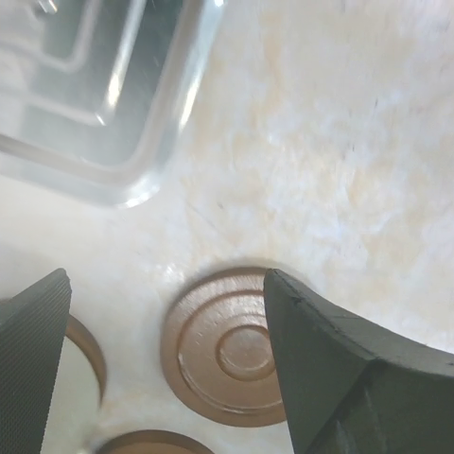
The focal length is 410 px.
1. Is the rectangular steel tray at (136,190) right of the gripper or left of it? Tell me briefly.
That's left.
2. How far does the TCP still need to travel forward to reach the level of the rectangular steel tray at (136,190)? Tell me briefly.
0.087 meters more.
